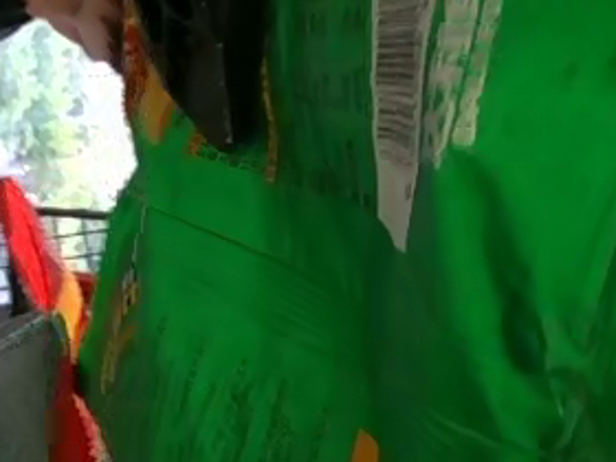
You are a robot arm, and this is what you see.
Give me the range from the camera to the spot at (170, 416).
Approximately 7.0 inches
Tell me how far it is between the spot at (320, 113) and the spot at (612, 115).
Approximately 2.4 inches
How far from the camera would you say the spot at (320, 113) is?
Approximately 5.1 inches
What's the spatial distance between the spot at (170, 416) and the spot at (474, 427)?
Approximately 4.5 inches
